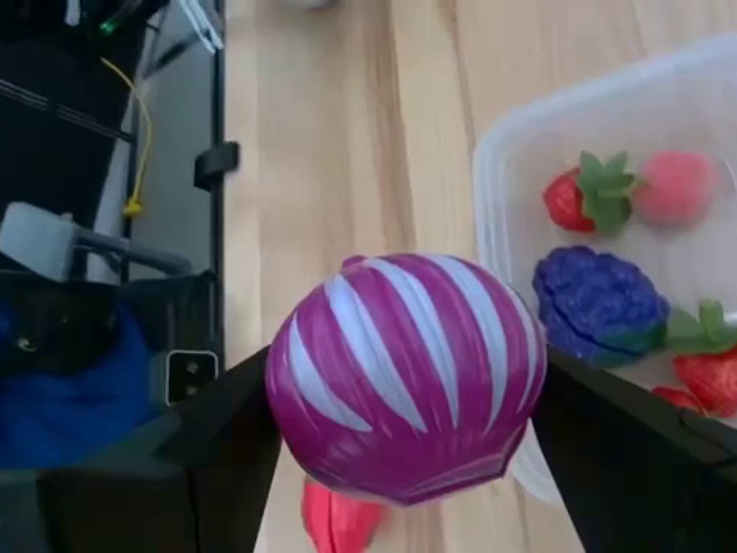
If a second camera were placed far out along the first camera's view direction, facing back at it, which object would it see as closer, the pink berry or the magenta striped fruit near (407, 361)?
the pink berry

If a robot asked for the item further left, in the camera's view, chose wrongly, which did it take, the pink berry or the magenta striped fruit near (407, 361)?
the pink berry

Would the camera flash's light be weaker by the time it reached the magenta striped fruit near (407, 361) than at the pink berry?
no

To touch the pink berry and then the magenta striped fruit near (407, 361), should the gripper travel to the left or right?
left

